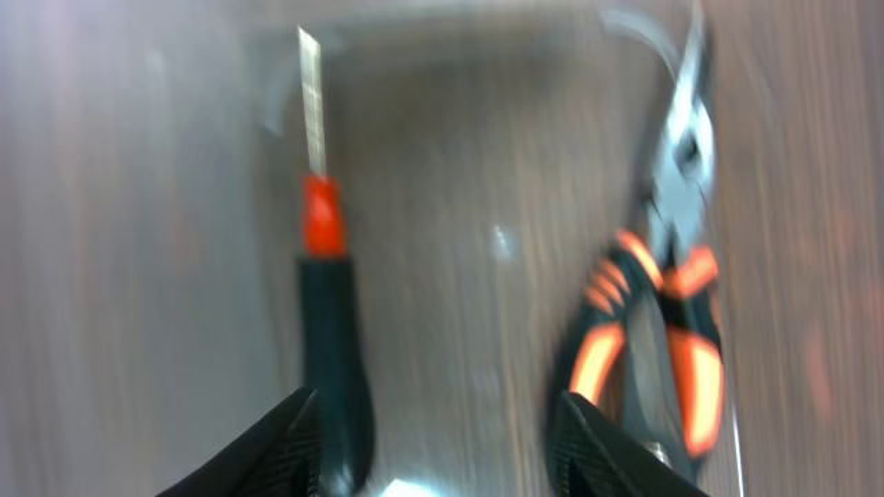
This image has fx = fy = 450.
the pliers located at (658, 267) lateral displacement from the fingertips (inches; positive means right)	+3
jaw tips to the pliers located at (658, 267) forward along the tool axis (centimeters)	6
